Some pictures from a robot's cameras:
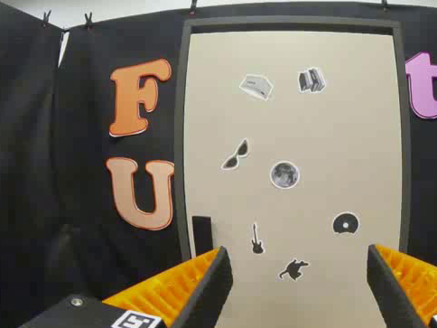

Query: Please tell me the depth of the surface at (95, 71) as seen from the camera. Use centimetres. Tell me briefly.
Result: 109.9 cm or so.
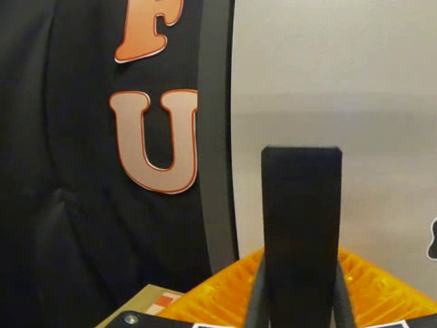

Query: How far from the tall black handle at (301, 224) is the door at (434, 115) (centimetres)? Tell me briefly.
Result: That's roughly 8.9 cm.
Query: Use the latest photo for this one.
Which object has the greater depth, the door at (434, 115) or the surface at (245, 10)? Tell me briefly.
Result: The more distant is the surface at (245, 10).
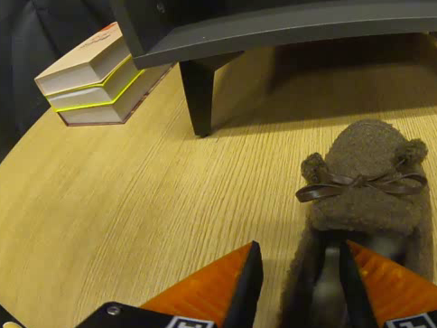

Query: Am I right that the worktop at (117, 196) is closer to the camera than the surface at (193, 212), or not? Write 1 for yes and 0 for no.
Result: 0
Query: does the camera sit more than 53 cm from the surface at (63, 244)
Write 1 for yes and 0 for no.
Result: 0
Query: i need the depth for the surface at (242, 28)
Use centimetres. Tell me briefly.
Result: 20.3 cm.
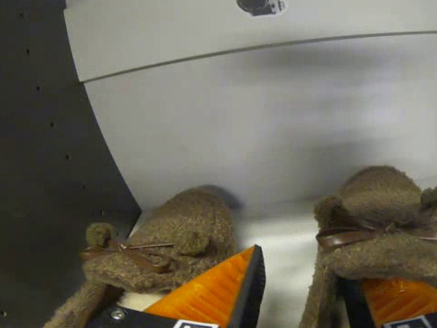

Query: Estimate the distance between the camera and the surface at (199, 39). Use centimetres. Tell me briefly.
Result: Roughly 18.5 cm from the viewpoint.
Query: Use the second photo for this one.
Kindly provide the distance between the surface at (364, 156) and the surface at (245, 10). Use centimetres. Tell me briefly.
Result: Approximately 10.5 cm.
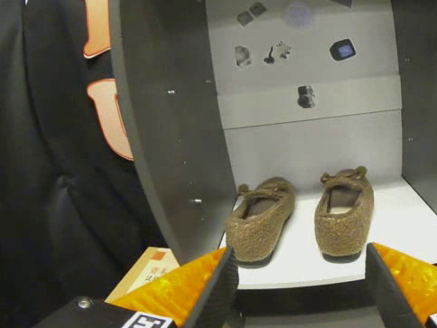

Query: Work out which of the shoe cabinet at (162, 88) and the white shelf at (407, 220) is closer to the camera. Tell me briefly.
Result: The shoe cabinet is in front.
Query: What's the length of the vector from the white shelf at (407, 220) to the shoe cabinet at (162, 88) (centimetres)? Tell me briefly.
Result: Somewhere around 40.0 cm.
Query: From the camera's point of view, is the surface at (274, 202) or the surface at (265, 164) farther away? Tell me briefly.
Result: It's the surface at (265, 164).
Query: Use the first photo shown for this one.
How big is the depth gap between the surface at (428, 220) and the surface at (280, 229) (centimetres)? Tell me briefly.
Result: Around 42.6 cm, I think.
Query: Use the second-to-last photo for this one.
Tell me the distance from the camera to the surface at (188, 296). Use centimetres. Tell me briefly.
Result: Close to 10.8 cm.
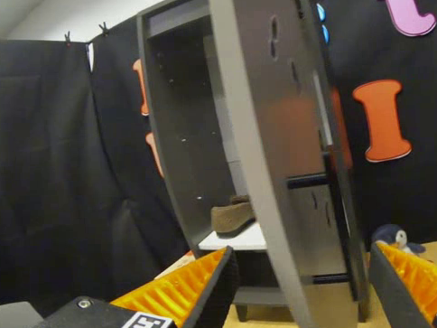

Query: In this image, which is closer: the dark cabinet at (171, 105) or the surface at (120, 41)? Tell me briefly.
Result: The dark cabinet at (171, 105).
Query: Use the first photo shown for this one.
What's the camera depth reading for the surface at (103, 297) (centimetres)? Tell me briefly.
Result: Around 110.7 cm.
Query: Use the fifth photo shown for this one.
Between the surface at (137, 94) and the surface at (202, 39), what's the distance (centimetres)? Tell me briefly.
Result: About 24.7 cm.
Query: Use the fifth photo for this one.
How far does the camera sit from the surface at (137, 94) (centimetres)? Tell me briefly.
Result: Maybe 26.9 cm.
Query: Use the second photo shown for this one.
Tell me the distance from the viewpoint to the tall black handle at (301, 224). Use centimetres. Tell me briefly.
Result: Looks like 10.6 cm.
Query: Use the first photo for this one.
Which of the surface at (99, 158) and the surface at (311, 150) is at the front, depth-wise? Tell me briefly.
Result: Should be the surface at (311, 150).
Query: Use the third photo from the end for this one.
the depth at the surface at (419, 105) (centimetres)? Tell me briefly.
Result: Somewhere near 18.5 cm.
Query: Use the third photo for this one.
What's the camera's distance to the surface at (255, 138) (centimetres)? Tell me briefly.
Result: That's 27.3 cm.
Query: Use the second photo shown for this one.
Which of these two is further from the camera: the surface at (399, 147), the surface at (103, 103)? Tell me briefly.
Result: the surface at (103, 103)
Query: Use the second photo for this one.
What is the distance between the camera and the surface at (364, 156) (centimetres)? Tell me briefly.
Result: Somewhere near 12.9 cm.
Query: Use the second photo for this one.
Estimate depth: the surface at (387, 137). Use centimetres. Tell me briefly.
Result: Approximately 12.3 cm.
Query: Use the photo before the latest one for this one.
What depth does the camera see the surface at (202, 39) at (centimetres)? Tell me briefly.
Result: 45.1 cm.
